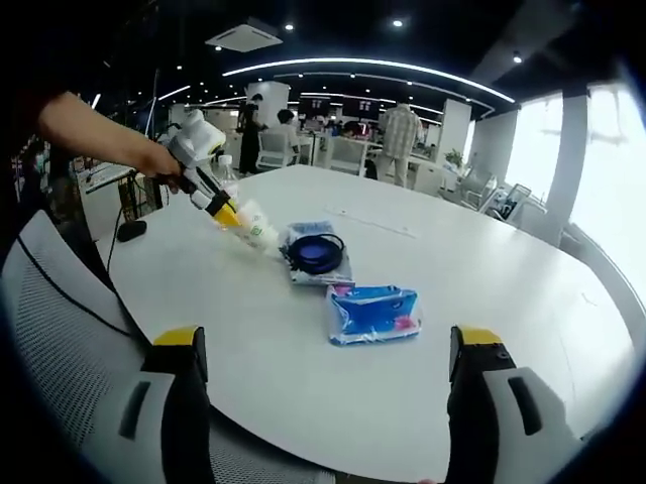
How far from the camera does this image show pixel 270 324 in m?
0.271

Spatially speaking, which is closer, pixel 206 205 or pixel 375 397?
pixel 375 397

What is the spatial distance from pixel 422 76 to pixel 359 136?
109.07 inches

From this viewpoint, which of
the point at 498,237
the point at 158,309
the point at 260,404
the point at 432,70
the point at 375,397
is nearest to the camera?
the point at 260,404

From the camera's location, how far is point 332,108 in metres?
3.265

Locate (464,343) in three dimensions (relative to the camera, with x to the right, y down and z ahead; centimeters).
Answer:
(6.7, 5.1, 7.7)

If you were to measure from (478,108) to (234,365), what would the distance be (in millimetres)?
6695

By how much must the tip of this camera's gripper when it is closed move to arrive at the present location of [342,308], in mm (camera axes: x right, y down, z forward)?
(10, 39, 147)

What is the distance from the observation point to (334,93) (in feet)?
17.244

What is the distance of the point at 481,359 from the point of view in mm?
62

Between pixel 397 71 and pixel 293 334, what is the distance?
18.007 feet

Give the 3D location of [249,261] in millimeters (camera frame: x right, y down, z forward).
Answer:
(-147, 46, 389)

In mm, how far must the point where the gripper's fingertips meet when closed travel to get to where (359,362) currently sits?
151

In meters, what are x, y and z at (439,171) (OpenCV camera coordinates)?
(1.676, -0.980, 2.740)

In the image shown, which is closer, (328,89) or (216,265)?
(216,265)

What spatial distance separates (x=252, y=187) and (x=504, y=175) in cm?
476.3

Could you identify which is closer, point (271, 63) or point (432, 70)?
point (432, 70)

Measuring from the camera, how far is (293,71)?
4.417m

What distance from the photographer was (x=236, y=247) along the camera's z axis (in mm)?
422

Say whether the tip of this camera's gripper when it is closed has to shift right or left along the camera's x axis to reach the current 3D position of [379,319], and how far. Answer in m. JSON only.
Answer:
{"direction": "right", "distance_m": 0.064}

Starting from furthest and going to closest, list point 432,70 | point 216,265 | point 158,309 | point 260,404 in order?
point 432,70, point 216,265, point 158,309, point 260,404

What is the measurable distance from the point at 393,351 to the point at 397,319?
53 mm

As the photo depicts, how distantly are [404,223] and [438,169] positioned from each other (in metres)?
2.704

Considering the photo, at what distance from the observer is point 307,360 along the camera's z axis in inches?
9.06

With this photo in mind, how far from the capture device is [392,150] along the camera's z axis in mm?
2540

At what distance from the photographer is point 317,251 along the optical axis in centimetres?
41.7

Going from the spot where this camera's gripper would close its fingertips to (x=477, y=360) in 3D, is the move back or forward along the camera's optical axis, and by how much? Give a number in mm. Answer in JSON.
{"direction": "back", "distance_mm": 65}
